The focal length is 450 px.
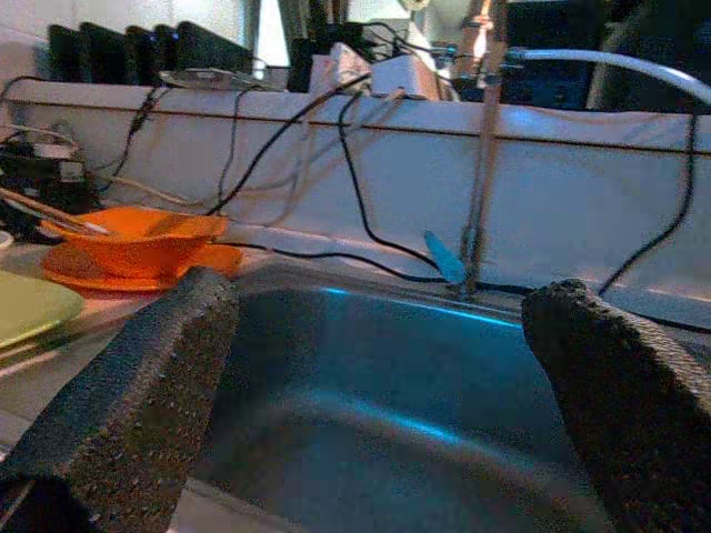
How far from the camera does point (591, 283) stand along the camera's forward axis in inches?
20.37

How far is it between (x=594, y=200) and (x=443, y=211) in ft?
0.561

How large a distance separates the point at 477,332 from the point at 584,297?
424 mm

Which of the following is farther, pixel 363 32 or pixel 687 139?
pixel 363 32

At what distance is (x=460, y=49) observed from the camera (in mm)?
320

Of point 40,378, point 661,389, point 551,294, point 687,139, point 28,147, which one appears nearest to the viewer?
point 661,389

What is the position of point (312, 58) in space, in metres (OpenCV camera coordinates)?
(-0.057, -0.297, 0.650)

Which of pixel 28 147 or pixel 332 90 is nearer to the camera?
pixel 332 90

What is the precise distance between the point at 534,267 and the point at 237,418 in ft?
1.294

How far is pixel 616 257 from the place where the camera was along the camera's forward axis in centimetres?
50.2

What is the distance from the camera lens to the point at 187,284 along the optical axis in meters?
0.087

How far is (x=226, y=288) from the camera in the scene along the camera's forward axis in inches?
3.75

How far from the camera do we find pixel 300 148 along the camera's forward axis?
24.37 inches

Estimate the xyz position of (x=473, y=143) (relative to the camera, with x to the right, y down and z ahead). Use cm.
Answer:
(14.6, -14.0, 53.0)

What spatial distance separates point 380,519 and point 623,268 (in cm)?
37.1

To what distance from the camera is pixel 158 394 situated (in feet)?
0.210

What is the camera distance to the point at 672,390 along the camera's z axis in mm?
61

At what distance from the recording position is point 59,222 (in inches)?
19.29

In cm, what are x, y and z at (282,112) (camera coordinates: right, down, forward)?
(-9.5, -20.3, 61.1)

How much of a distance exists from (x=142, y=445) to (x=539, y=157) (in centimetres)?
53.0

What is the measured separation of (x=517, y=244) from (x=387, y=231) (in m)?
0.167

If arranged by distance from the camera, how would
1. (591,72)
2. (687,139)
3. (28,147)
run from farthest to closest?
(28,147) → (591,72) → (687,139)

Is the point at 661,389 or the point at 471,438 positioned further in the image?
the point at 471,438
